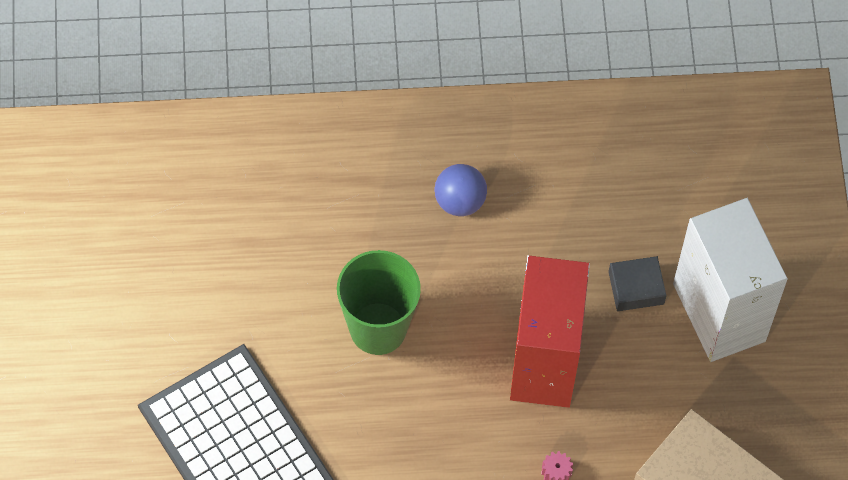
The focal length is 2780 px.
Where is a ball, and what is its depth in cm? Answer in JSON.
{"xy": [460, 190], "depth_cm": 297.1}
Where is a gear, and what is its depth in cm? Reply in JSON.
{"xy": [557, 467], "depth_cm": 289.5}
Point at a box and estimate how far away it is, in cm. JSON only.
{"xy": [729, 279], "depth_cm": 280.7}
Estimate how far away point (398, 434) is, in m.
2.91
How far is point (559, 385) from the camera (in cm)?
287.4
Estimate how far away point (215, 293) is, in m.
2.98
